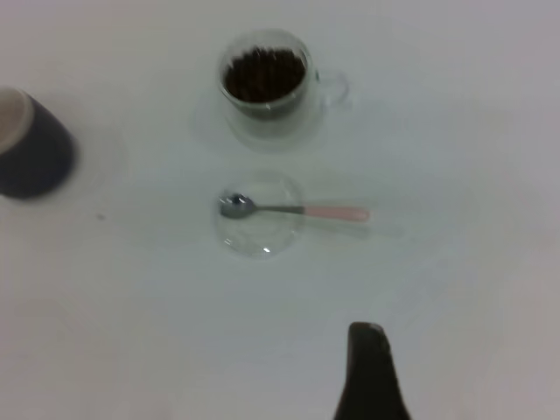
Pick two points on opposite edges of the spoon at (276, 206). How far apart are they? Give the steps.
Actual size ≈ 14.1 cm
Edge pixels: (219, 205), (365, 209)
Apparent size = √((365 − 219)² + (209 − 205)²) = 146 px
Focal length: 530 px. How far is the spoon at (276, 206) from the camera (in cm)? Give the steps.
Distance = focal length × actual size / apparent size = 530 × 14.1 / 146 = 51.2 cm
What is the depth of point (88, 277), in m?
0.509
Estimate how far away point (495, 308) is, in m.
0.450
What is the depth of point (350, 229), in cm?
49.7
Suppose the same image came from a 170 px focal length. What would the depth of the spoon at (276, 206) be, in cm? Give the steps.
Distance = focal length × actual size / apparent size = 170 × 14.1 / 146 = 16.4 cm
